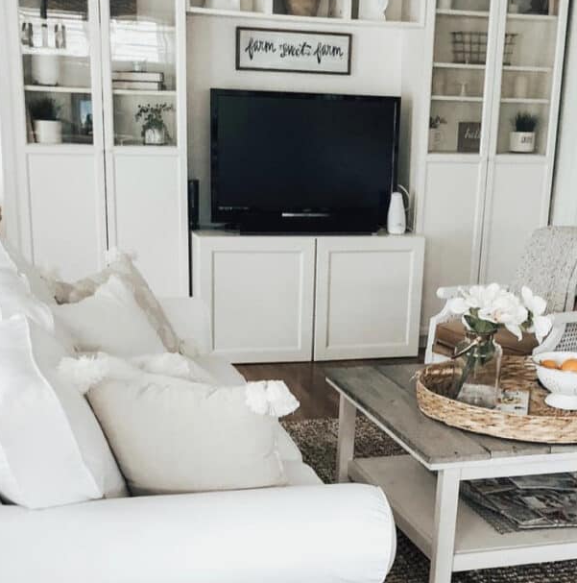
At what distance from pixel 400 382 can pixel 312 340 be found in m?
1.92

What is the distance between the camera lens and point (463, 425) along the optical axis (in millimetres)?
2522

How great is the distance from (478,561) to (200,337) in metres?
1.42

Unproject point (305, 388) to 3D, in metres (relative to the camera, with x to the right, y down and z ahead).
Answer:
(0.09, 0.47, 4.43)

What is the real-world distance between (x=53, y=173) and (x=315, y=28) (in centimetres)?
159

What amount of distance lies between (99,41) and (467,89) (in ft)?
6.44

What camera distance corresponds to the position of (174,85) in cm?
464

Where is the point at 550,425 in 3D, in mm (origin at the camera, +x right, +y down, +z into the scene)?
(712, 363, 2421)

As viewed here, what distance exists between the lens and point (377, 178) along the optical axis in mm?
4977

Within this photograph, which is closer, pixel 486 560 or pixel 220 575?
pixel 220 575

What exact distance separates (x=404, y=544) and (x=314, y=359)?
210 centimetres

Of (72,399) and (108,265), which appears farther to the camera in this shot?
(108,265)

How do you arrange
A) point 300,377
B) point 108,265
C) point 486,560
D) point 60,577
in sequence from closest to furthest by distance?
1. point 60,577
2. point 486,560
3. point 108,265
4. point 300,377

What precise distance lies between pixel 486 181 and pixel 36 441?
12.7 feet

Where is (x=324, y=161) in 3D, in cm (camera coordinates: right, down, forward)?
(19, -69, 490)

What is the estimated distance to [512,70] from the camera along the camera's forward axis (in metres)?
5.03

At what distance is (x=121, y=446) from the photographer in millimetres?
1804

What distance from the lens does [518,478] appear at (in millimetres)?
2911

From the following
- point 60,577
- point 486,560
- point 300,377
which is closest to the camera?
point 60,577

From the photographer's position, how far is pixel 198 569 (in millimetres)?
1642

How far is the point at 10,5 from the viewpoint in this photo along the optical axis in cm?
439

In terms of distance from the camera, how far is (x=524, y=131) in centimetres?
512

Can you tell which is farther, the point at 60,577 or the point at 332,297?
the point at 332,297
